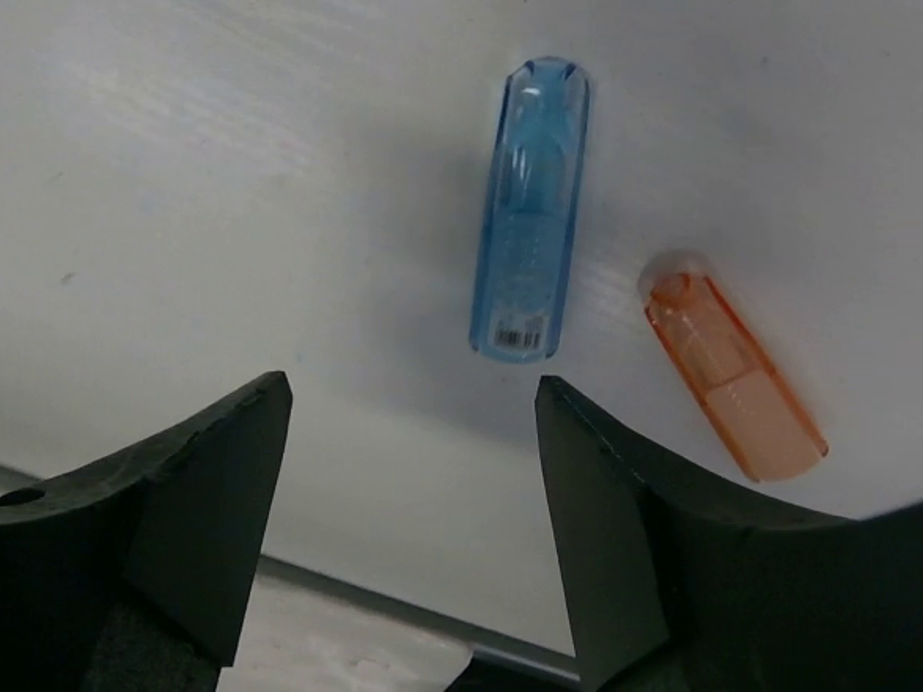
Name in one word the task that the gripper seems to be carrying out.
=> grasping
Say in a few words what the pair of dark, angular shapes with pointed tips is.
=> the gripper's fingers
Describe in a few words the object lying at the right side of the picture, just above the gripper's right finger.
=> small translucent orange plastic object
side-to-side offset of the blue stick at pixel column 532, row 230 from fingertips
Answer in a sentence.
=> The left/right displacement of the blue stick at pixel column 532, row 230 relative to the tool tip is 3.1 cm right.
